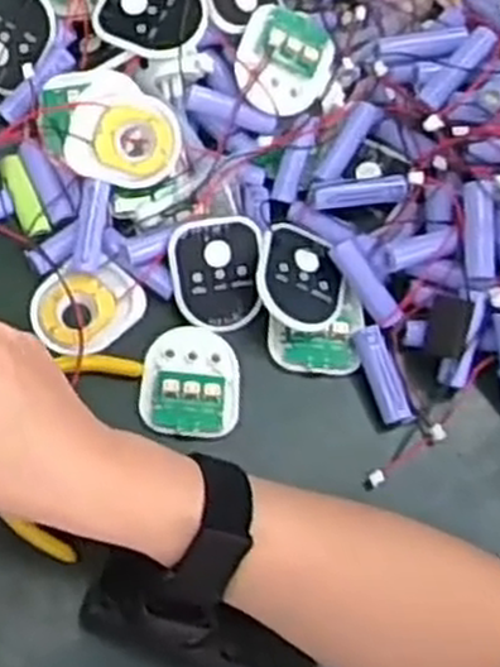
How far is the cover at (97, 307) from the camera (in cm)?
51.1
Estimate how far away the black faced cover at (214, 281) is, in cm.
50.7
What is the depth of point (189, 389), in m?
0.494
